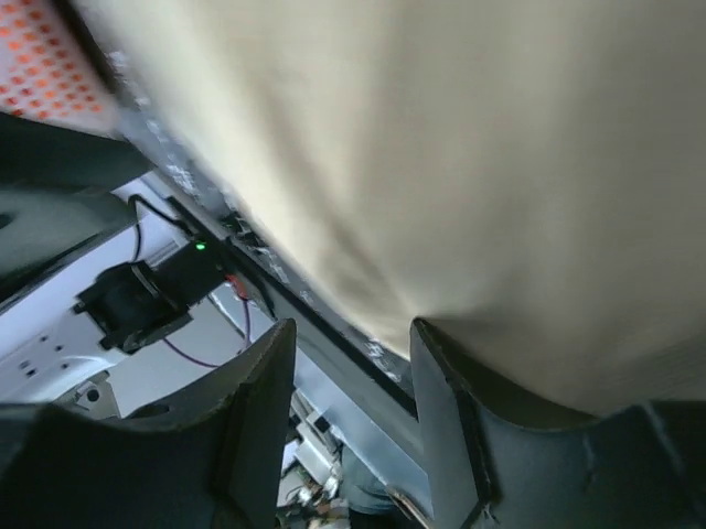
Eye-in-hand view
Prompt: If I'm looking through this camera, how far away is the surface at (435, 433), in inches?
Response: 4.1 in

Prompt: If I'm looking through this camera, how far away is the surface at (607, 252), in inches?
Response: 3.5 in

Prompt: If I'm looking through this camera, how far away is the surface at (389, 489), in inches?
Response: 27.5 in

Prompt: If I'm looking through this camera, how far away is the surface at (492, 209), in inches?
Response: 4.2 in

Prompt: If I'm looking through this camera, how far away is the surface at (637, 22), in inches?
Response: 2.5 in

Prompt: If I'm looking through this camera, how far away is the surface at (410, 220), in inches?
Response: 5.2 in

